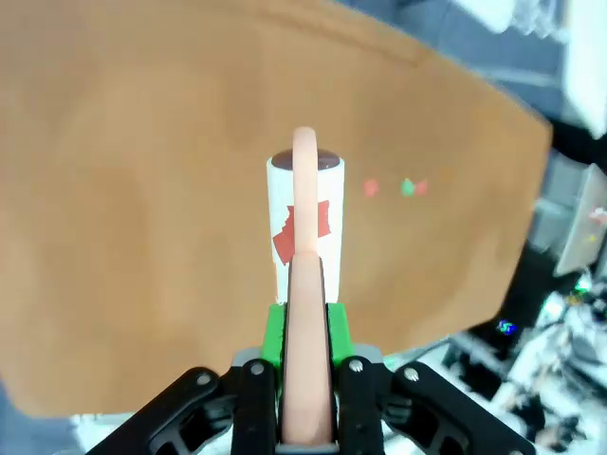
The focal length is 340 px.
Which one is closer up, the spot at pixel (272, 36) or the spot at pixel (518, 298)?

the spot at pixel (272, 36)

Give an estimate of the distance between the spot at pixel (581, 300) and the spot at pixel (59, 174). Give it in m.

2.571 m

Could you figure out which of the spot at pixel (59, 174) and the spot at pixel (505, 223) is farther away?

the spot at pixel (505, 223)

What's the z-distance of the spot at pixel (200, 180) from the camera in m?

0.365 m

camera to the spot at pixel (581, 300) longer than camera to the spot at pixel (393, 220)? Return a boolean.

true

How much is the distance from the spot at pixel (518, 298) to the spot at pixel (393, 220) in m?

1.551 m

